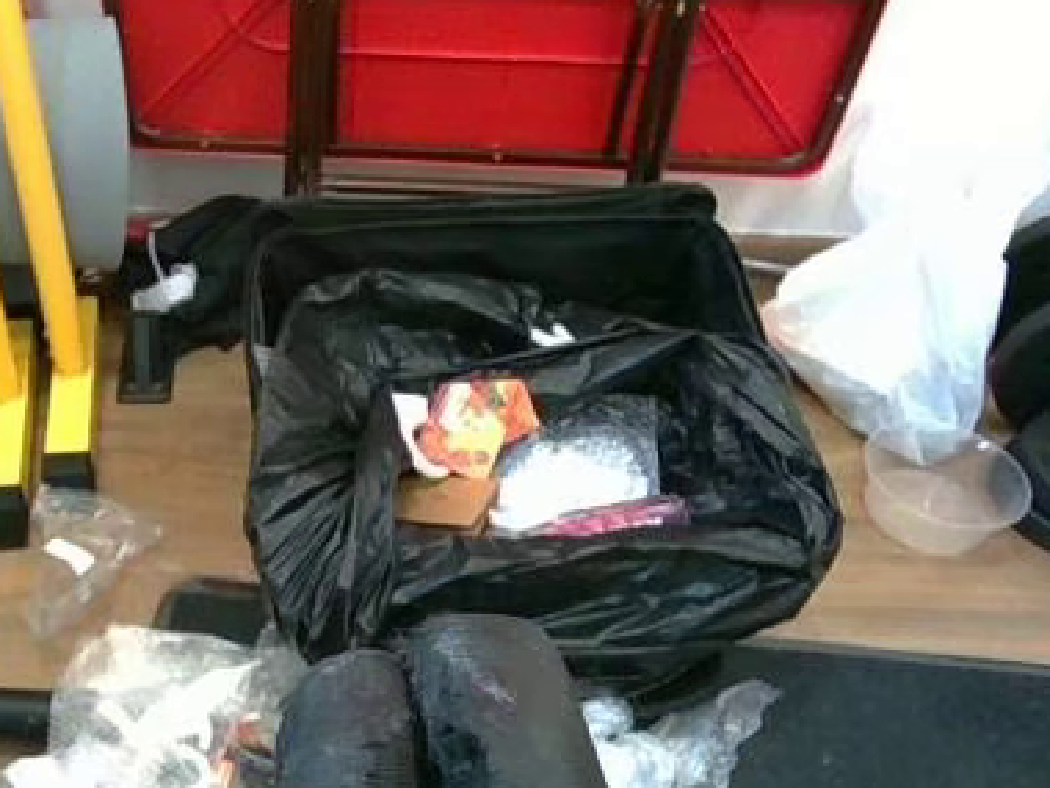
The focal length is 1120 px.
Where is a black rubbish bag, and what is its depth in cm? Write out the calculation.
Pixel: (631, 604)
Edge pixels: (255, 453), (835, 505)
Apparent size = √((835 − 255)² + (505 − 453)²) = 582 px
Physical size ≈ 50.1 cm
Depth = focal length × physical size ÷ apparent size = 1120 × 50.1 ÷ 582 = 96.4 cm
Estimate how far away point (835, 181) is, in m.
1.45
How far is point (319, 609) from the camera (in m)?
0.89
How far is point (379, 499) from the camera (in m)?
0.92
